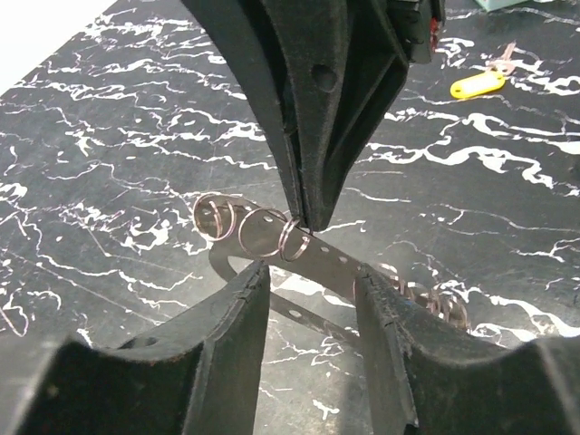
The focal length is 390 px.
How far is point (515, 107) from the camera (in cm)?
34.1
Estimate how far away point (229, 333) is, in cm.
8.0
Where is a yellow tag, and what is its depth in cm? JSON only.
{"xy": [486, 82], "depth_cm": 36.1}
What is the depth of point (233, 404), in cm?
8.2
